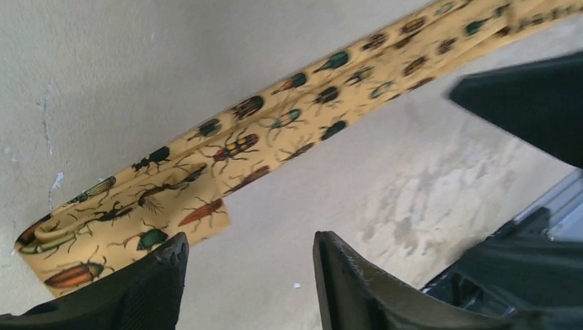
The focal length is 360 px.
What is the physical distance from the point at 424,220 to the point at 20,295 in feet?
1.08

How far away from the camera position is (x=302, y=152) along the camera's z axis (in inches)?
9.58

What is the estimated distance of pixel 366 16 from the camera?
262mm

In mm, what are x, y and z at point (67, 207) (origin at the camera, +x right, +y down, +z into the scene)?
(-114, 22, 178)

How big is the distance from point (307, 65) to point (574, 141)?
0.15 m

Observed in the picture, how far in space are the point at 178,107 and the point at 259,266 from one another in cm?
12.8

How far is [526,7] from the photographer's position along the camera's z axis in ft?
1.18

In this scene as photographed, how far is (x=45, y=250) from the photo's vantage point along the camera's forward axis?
154 millimetres

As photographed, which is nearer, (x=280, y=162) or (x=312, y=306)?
(x=280, y=162)

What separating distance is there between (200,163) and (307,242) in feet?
0.38

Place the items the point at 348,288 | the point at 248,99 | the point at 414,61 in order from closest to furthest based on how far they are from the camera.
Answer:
the point at 348,288, the point at 248,99, the point at 414,61

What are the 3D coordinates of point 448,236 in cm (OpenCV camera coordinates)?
(17.0, 7.8, 39.5)

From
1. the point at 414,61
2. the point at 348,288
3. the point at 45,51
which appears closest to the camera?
the point at 348,288

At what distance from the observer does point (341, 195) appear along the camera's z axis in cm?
29.0

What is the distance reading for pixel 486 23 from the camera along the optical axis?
33.3cm

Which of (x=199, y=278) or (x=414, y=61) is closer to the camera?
(x=199, y=278)

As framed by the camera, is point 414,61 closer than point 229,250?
No

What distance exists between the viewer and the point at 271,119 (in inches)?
8.92

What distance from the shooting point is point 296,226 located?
27.1cm

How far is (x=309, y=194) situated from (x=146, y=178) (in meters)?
0.12

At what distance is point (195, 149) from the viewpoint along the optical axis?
207 mm

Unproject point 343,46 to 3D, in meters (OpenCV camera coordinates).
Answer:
(0.036, -0.082, 0.257)

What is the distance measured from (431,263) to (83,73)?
1.194 ft
